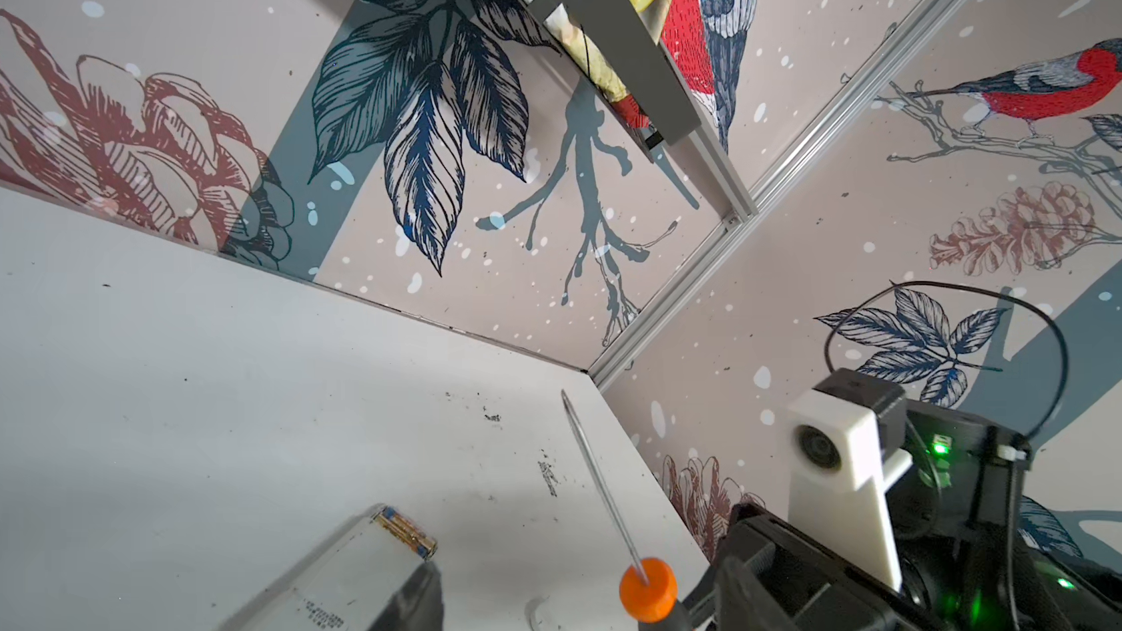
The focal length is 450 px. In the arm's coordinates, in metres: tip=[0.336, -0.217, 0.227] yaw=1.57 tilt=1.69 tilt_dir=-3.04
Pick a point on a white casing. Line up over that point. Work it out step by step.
White casing: at (839, 513)
Where the gripper would land: below the picture
Gap right in the picture ≈ 0.132 m
Gap up in the picture ≈ 0.093 m
Picture right, in the arm's axes = (cos(yaw), sin(yaw)) = (cos(1.57), sin(1.57)) = (0.001, 1.000)
Picture up, in the arm's axes = (-sin(yaw), cos(yaw)) = (-1.000, 0.001)
Move = gap right × picture right + gap up × picture up = 0.132 × (0.001, 1.000) + 0.093 × (-1.000, 0.001) = (-0.093, 0.132) m
Goal = tip + move = (0.336, -0.217) + (-0.093, 0.132) = (0.243, -0.085) m
Length of the move = √((-0.093)² + 0.132²) = 0.161 m
Already lined up (within 0.02 m)? 0.161 ≥ 0.02, so no
